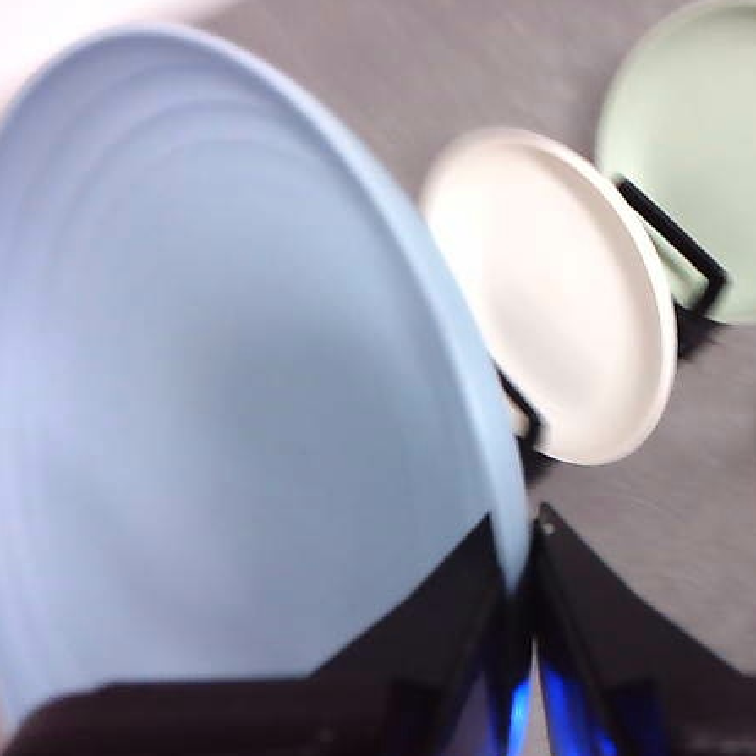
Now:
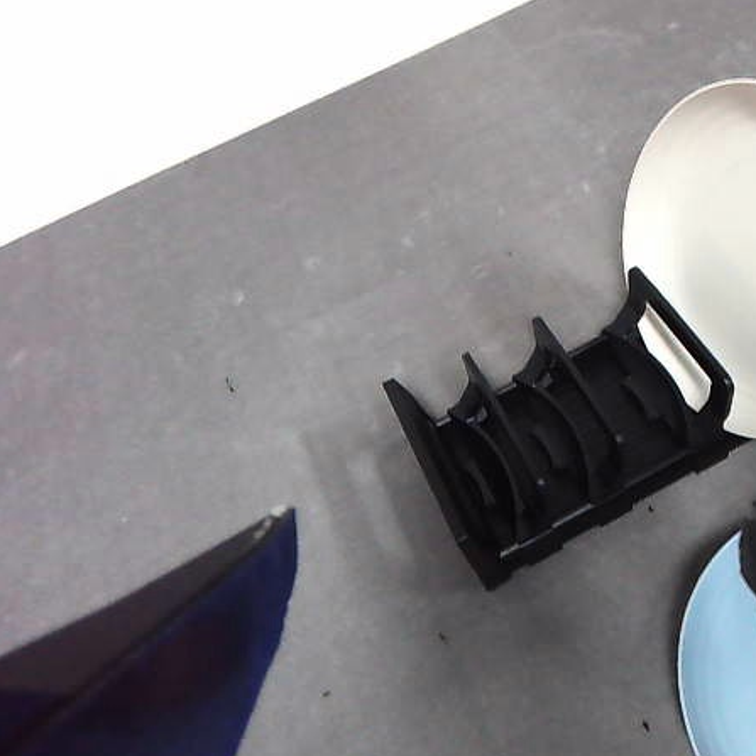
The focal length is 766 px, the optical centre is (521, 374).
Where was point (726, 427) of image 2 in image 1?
[548, 454]
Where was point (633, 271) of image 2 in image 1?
hidden
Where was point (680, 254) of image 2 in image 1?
[481, 283]
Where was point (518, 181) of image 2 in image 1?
hidden
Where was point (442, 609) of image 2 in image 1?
hidden
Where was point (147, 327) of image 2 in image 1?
out of view
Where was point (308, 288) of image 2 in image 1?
hidden
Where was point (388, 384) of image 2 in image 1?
hidden
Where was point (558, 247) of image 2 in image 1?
hidden
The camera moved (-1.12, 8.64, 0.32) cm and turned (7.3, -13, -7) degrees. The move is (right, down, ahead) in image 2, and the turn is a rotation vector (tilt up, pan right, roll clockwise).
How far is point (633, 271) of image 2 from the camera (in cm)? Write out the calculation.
Same point in image 1: hidden, so can't triangulate
Depth ≈ 48.3 cm
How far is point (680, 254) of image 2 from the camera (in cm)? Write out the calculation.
Same point in image 1: (481, 283)
Lens distortion: small
Without the rotation = (481, 283) rotated by (-7.3, 13, 7) degrees = (661, 387)
Disparity in y = 387 - 254 = 133 px
Pixels from centre = 387 - 374 = 13 px
Depth = (focal length · move down - pixels from centre · move ahead) / disparity = (766 · 8.64 - 13 · 0.32) / 133 = (6618.24 - 4.16) / 133 = 6614.08 / 133 = 49.7 cm
